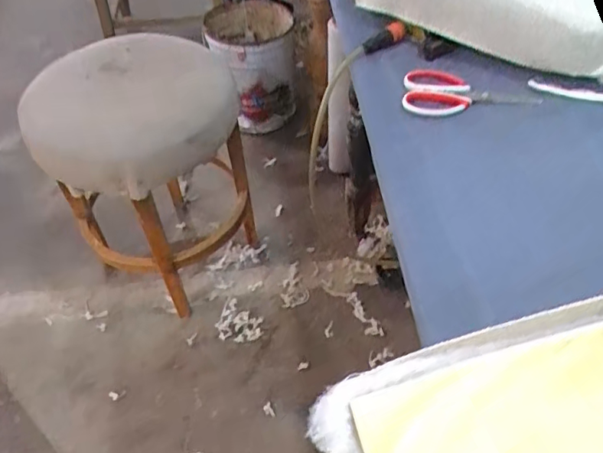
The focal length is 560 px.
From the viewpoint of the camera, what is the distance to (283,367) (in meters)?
1.40

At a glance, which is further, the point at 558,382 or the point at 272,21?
the point at 272,21

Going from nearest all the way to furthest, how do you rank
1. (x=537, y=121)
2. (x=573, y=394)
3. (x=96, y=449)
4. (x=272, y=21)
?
(x=573, y=394)
(x=537, y=121)
(x=96, y=449)
(x=272, y=21)

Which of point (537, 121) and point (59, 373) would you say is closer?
point (537, 121)

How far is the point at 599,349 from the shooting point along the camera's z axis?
17.66 inches

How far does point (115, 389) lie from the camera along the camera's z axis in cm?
136.8

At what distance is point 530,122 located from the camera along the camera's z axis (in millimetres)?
787

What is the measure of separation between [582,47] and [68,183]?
89.5cm

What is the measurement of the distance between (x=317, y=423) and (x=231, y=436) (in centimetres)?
89.0

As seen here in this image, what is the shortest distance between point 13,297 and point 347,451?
4.564 feet

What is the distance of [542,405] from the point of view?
0.42 meters

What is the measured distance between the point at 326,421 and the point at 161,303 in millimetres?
1207

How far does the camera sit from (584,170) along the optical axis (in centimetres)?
73.0

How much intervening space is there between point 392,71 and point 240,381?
2.795ft

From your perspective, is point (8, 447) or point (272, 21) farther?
point (272, 21)

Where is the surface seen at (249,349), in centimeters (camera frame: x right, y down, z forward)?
(-13.3, 31.7, 144.3)

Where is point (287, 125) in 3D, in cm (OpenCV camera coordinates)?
(-4.8, -33.9, 188.5)

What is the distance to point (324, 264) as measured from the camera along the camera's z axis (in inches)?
62.33

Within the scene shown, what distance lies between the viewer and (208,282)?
60.11 inches

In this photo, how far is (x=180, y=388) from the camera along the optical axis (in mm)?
1361

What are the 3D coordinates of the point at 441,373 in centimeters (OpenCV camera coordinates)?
(11.4, 12.0, 45.7)

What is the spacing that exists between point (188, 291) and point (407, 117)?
91.6 centimetres

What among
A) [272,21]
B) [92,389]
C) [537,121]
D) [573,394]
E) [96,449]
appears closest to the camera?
[573,394]
